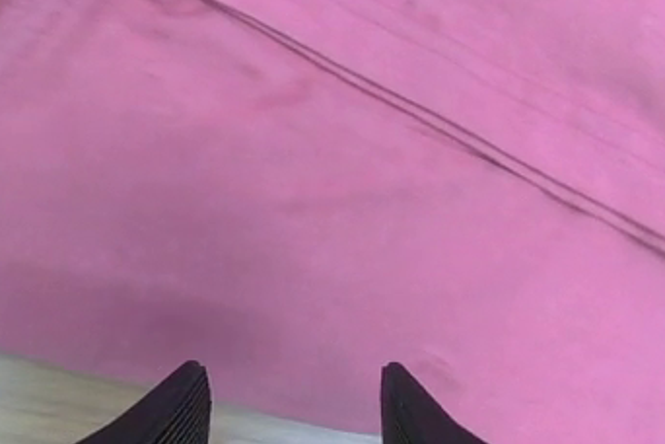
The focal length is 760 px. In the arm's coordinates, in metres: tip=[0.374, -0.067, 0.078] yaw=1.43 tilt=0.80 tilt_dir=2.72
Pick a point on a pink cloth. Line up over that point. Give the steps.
Pink cloth: at (543, 106)
Spot straight below the gripper: (238, 317)
Offset right in the image ≈ 0.092 m
Offset up in the image ≈ 0.058 m
Image right, in the arm's axes = (cos(yaw), sin(yaw)) = (cos(1.43), sin(1.43)) = (0.140, 0.990)
Image up, in the arm's axes = (-sin(yaw), cos(yaw)) = (-0.990, 0.140)
Move = offset right × image right + offset up × image up = 0.092 × (0.140, 0.990) + 0.058 × (-0.990, 0.140) = (-0.045, 0.099) m
Goal = tip + move = (0.374, -0.067) + (-0.045, 0.099) = (0.329, 0.032) m
Length of the move = √((-0.045)² + 0.099²) = 0.109 m
Lined up before moving (within 0.02 m)? 0.109 ≥ 0.02, so no
